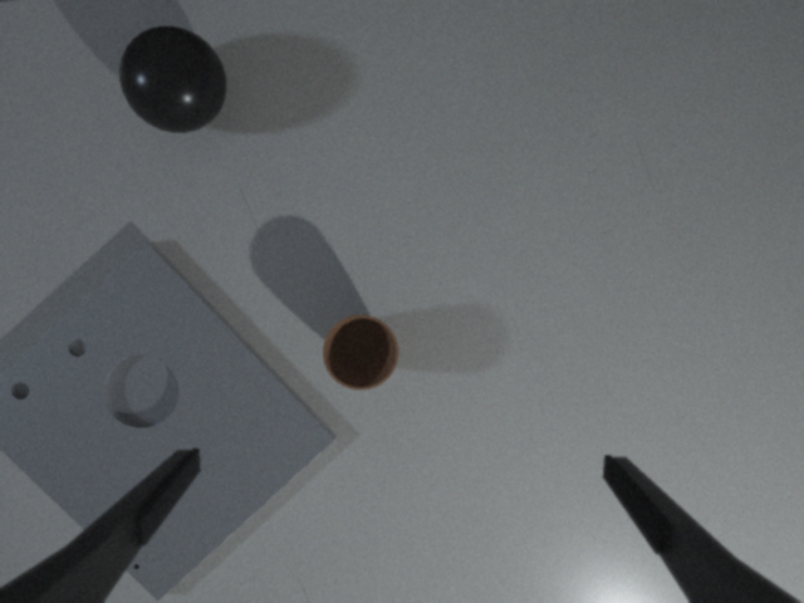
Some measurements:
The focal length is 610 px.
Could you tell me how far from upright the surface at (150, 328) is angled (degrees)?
Roughly 90 deg.
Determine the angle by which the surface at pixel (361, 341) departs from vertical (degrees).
Roughly 90 deg.
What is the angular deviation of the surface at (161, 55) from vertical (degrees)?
Roughly 80 deg.
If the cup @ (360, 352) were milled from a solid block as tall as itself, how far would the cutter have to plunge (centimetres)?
Roughly 4 cm.
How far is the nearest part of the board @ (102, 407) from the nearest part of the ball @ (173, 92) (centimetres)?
Roughly 8 cm.
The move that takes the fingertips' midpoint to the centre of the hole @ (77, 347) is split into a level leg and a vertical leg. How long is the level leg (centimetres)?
Roughly 21 cm.
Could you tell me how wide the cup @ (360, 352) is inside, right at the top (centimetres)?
Roughly 5 cm.
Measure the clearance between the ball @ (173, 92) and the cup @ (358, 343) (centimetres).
Roughly 16 cm.
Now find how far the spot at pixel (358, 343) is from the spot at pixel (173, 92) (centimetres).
Roughly 21 cm.
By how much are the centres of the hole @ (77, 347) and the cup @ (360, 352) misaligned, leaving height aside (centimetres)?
Roughly 20 cm.
